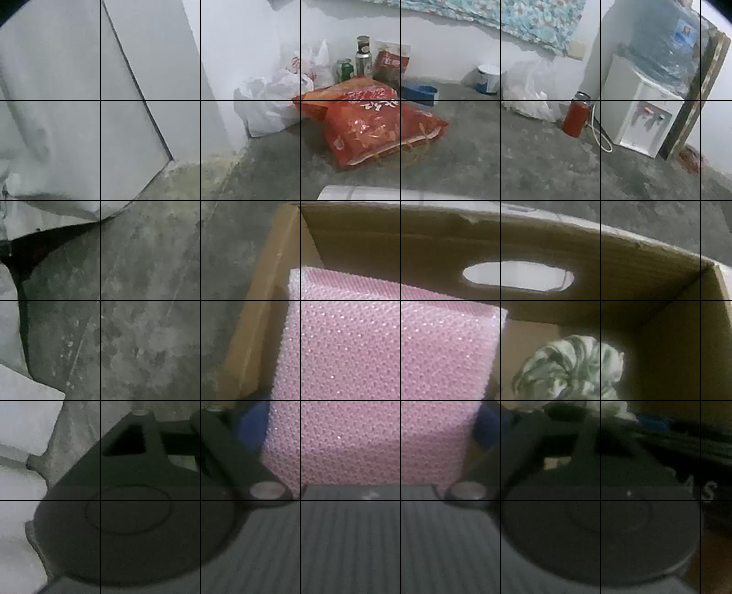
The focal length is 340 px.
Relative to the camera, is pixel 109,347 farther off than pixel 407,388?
Yes.
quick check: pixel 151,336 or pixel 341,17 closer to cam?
Pixel 151,336.
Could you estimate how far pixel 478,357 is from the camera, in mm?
108 mm.
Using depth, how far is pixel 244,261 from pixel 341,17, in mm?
1044 mm.
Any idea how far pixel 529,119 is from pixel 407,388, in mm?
1357 mm.
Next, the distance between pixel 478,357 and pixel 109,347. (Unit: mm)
946 mm.
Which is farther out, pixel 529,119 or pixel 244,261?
Pixel 529,119.
